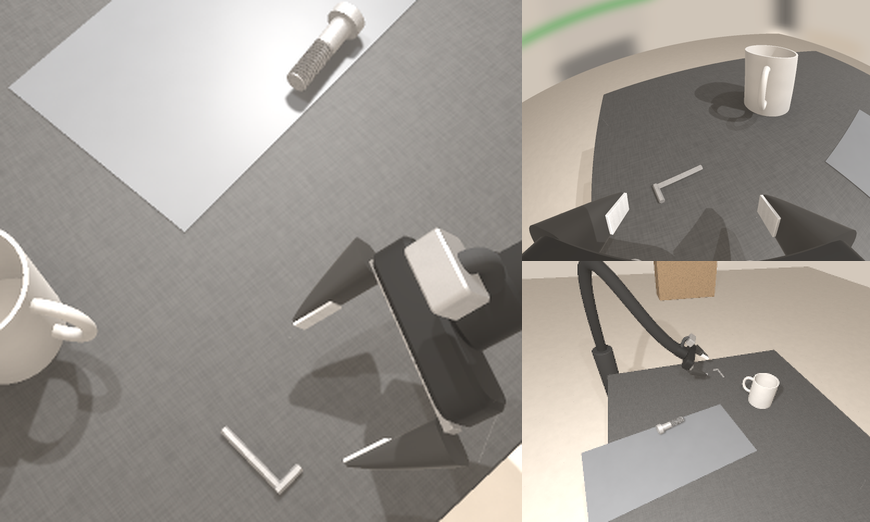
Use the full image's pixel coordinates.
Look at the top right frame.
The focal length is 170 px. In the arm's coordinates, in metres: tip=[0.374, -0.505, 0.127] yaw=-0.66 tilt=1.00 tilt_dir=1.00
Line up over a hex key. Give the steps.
Hex key: at (672, 180)
Spot straight below the gripper: (699, 226)
Error right in the picture: about -0.028 m
Error up in the picture: about 0.051 m
Picture right, in the arm's axes = (cos(yaw), sin(yaw)) = (cos(-0.66), sin(-0.66)) = (0.790, -0.613)
Picture up, in the arm's axes = (-sin(yaw), cos(yaw)) = (0.613, 0.790)
Move = error right * picture right + error up * picture up = -0.028 * (0.790, -0.613) + 0.051 * (0.613, 0.790) = (0.009, 0.057) m
New position = tip + move = (0.374, -0.505) + (0.009, 0.057) = (0.383, -0.448) m
Distance to move = sqrt(0.009^2 + 0.057^2) = 0.058 m
Lined up to begin with (within 0.02 m)? 0.058 >= 0.02, so no
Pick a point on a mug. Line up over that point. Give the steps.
Mug: at (775, 81)
Spot straight below the gripper: (699, 226)
Error right in the picture: about 0.117 m
Error up in the picture: about 0.161 m
Picture right, in the arm's axes = (cos(yaw), sin(yaw)) = (cos(-0.66), sin(-0.66)) = (0.790, -0.613)
Picture up, in the arm's axes = (-sin(yaw), cos(yaw)) = (0.613, 0.790)
Move = error right * picture right + error up * picture up = 0.117 * (0.790, -0.613) + 0.161 * (0.613, 0.790) = (0.191, 0.055) m
New position = tip + move = (0.374, -0.505) + (0.191, 0.055) = (0.565, -0.450) m
Distance to move = sqrt(0.191^2 + 0.055^2) = 0.199 m
Lined up to begin with (within 0.02 m)? 0.199 >= 0.02, so no
